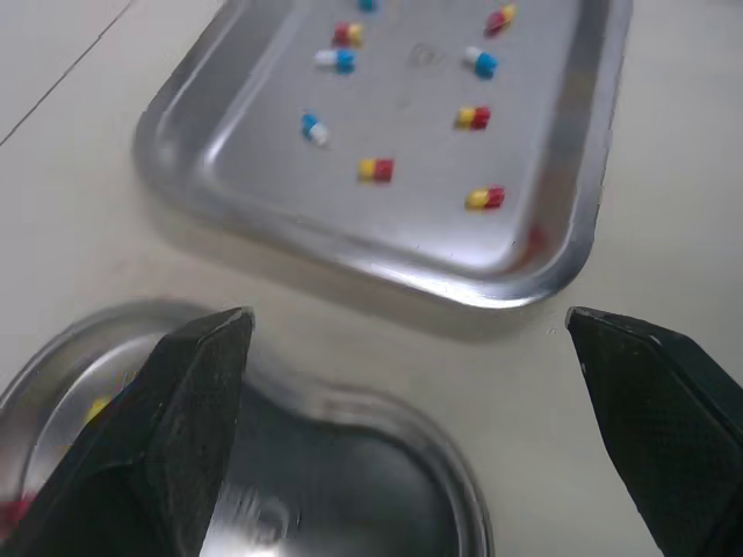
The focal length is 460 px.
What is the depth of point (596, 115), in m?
0.224
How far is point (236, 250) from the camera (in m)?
0.209
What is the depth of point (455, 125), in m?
0.244
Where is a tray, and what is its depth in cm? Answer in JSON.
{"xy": [221, 145], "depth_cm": 23.5}
